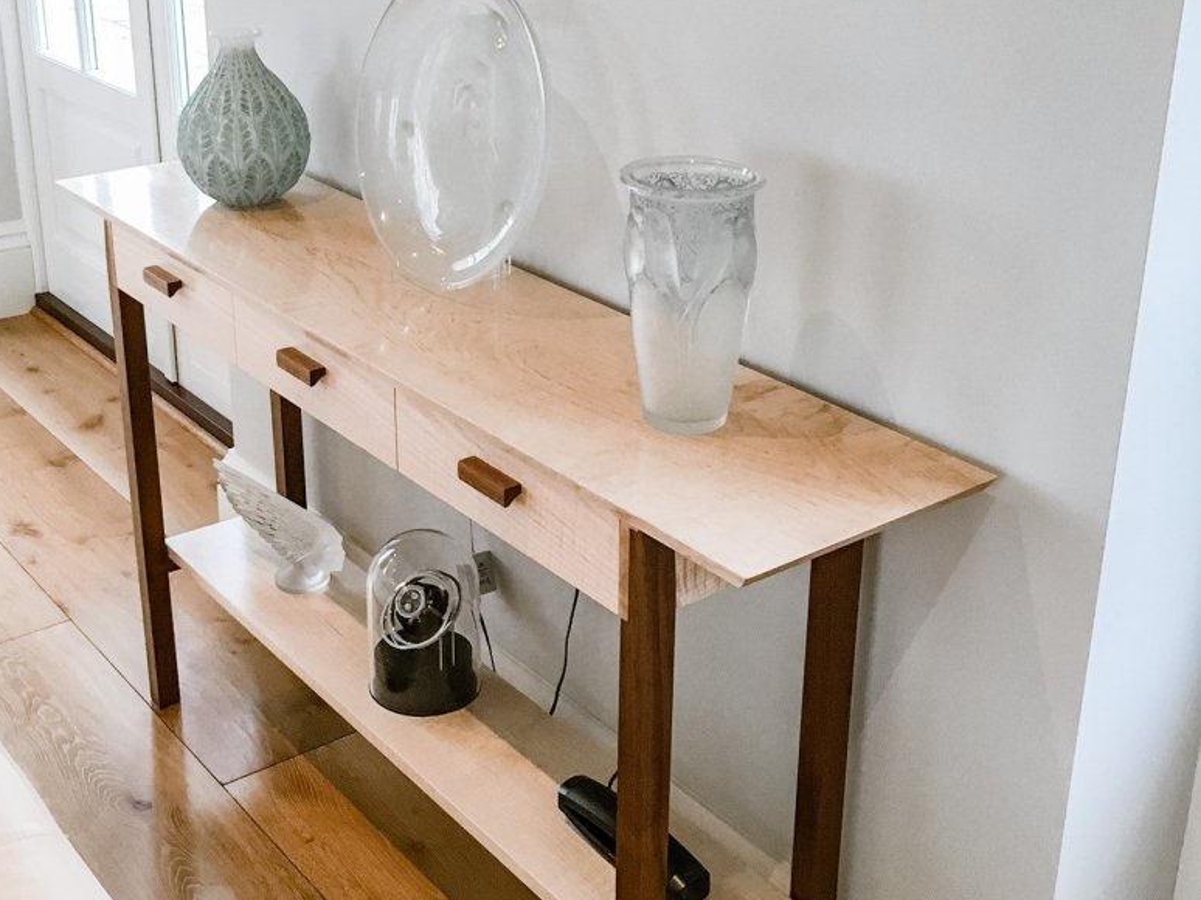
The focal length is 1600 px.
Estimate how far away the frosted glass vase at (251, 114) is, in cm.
200.6
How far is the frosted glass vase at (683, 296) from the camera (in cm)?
139.2
